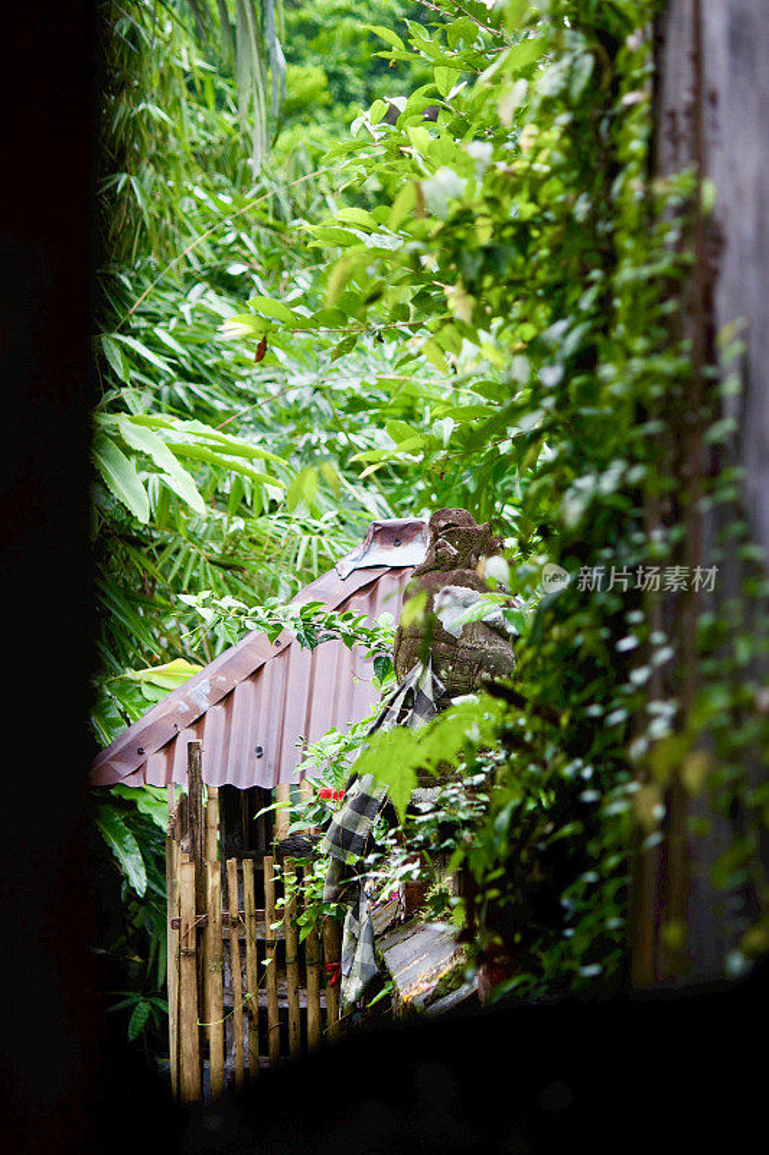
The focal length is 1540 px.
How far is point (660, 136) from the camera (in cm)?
241.9
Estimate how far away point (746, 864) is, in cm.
228.8
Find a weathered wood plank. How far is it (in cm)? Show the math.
Pixel: (172, 943)
Endpoints: (172, 784), (175, 1096)
Apparent size = √((175 − 172)² + (1096 − 784)²) = 312 px
Actual size ≈ 97.5 cm
Depth = focal length × actual size / apparent size = 1540 × 97.5 / 312 = 481.2 cm
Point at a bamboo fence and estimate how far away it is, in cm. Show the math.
Pixel: (238, 956)
Endpoints: (198, 742), (256, 1077)
Apparent size = √((256 − 198)² + (1077 − 742)²) = 340 px
Actual size ≈ 106.3 cm
Depth = focal length × actual size / apparent size = 1540 × 106.3 / 340 = 481.5 cm
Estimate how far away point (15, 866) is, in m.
2.421
